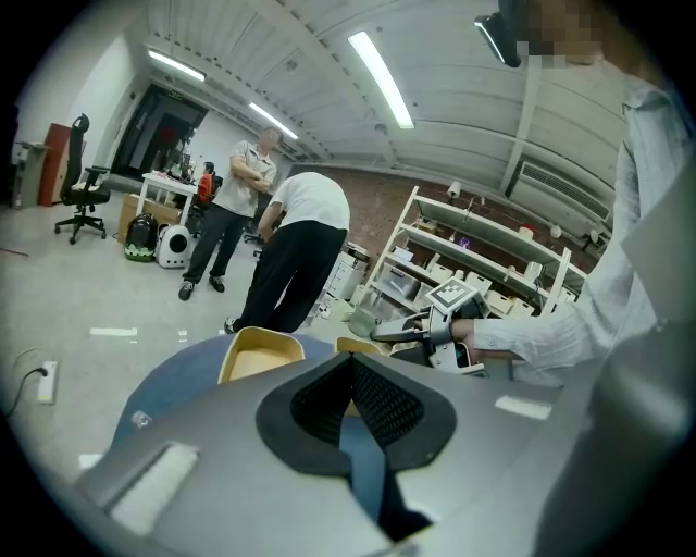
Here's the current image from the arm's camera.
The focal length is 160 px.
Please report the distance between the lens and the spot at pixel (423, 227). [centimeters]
The camera is 191.8 cm from the spot at pixel (423, 227).
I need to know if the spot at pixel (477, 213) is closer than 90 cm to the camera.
no
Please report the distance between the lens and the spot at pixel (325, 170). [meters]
The depth is 3.640 m.
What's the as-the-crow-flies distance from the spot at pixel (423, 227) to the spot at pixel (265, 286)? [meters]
1.861 m or so.
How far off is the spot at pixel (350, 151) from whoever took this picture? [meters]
Roughly 3.170 m from the viewpoint.
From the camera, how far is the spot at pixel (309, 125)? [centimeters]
The camera is 267.9 cm from the spot at pixel (309, 125).
